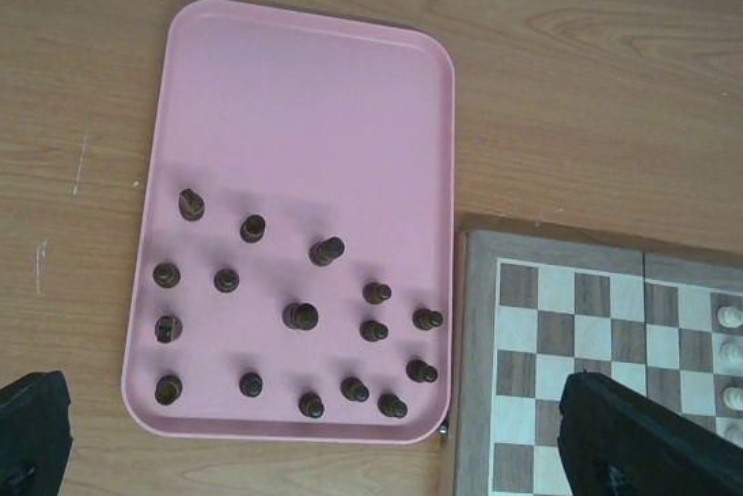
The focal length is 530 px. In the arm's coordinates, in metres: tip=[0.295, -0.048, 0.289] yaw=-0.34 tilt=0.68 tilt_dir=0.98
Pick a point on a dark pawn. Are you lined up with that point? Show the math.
Dark pawn: at (330, 250)
Spot straight below the gripper: (238, 351)
Gap right in the image ≈ 0.054 m
Gap up in the image ≈ 0.064 m
Image right, in the arm's axes = (cos(yaw), sin(yaw)) = (cos(-0.34), sin(-0.34)) = (0.943, -0.333)
Image up, in the arm's axes = (-sin(yaw), cos(yaw)) = (0.333, 0.943)
Move = gap right × image right + gap up × image up = 0.054 × (0.943, -0.333) + 0.064 × (0.333, 0.943) = (0.072, 0.042) m
New position = tip + move = (0.295, -0.048) + (0.072, 0.042) = (0.367, -0.006) m
Length of the move = √(0.072² + 0.042²) = 0.083 m
Lined up (within 0.02 m)? 0.083 ≥ 0.02, so no
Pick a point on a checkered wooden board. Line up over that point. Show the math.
Checkered wooden board: at (640, 332)
Spot straight below the gripper: (238, 351)
Gap right in the image ≈ 0.294 m
Gap up in the image ≈ 0.012 m
Image right, in the arm's axes = (cos(yaw), sin(yaw)) = (cos(-0.34), sin(-0.34)) = (0.943, -0.333)
Image up, in the arm's axes = (-sin(yaw), cos(yaw)) = (0.333, 0.943)
Move = gap right × image right + gap up × image up = 0.294 × (0.943, -0.333) + 0.012 × (0.333, 0.943) = (0.281, -0.087) m
New position = tip + move = (0.295, -0.048) + (0.281, -0.087) = (0.576, -0.135) m
Length of the move = √(0.281² + (-0.087)²) = 0.294 m
Lined up already (within 0.02 m)? 0.294 ≥ 0.02, so no
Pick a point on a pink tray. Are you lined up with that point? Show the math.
Pink tray: at (306, 121)
Spot straight below the gripper: (238, 351)
Gap right in the image ≈ 0.046 m
Gap up in the image ≈ 0.167 m
Image right, in the arm's axes = (cos(yaw), sin(yaw)) = (cos(-0.34), sin(-0.34)) = (0.943, -0.333)
Image up, in the arm's axes = (-sin(yaw), cos(yaw)) = (0.333, 0.943)
Move = gap right × image right + gap up × image up = 0.046 × (0.943, -0.333) + 0.167 × (0.333, 0.943) = (0.099, 0.142) m
New position = tip + move = (0.295, -0.048) + (0.099, 0.142) = (0.394, 0.094) m
Length of the move = √(0.099² + 0.142²) = 0.173 m
Lined up (within 0.02 m)? 0.173 ≥ 0.02, so no
